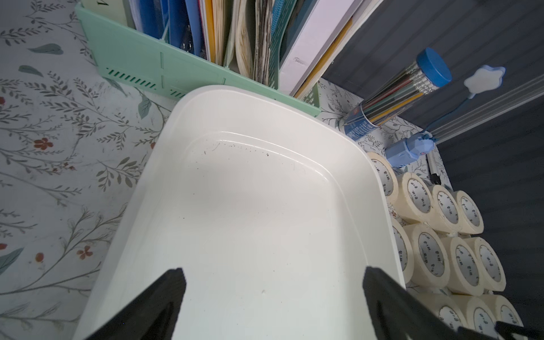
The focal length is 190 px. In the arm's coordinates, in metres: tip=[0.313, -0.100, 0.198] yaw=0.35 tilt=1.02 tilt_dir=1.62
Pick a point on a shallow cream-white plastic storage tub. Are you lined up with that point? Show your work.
Shallow cream-white plastic storage tub: at (257, 206)
Spot straight below the gripper: (208, 277)
Offset right in the image ≈ 0.061 m
Offset up in the image ≈ 0.093 m
Image right, in the arm's axes = (cos(yaw), sin(yaw)) = (cos(0.35), sin(0.35)) = (0.939, 0.343)
Image up, in the arm's axes = (-sin(yaw), cos(yaw)) = (-0.343, 0.939)
Move = offset right × image right + offset up × image up = 0.061 × (0.939, 0.343) + 0.093 × (-0.343, 0.939) = (0.025, 0.108) m
Target = tip + move = (0.313, -0.100) + (0.025, 0.108) = (0.338, 0.008) m
Distance to move = √(0.025² + 0.108²) = 0.111 m
Lined up (within 0.02 m)? 0.111 ≥ 0.02, so no
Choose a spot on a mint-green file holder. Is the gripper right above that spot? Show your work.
Mint-green file holder: at (135, 59)
Spot straight below the gripper: (208, 277)
Offset right in the image ≈ -0.139 m
Offset up in the image ≈ 0.236 m
Image right, in the arm's axes = (cos(yaw), sin(yaw)) = (cos(0.35), sin(0.35)) = (0.939, 0.343)
Image up, in the arm's axes = (-sin(yaw), cos(yaw)) = (-0.343, 0.939)
Move = offset right × image right + offset up × image up = -0.139 × (0.939, 0.343) + 0.236 × (-0.343, 0.939) = (-0.211, 0.174) m
Target = tip + move = (0.313, -0.100) + (-0.211, 0.174) = (0.102, 0.074) m
Distance to move = √((-0.211)² + 0.174²) = 0.273 m
Lined up (within 0.02 m)? 0.273 ≥ 0.02, so no
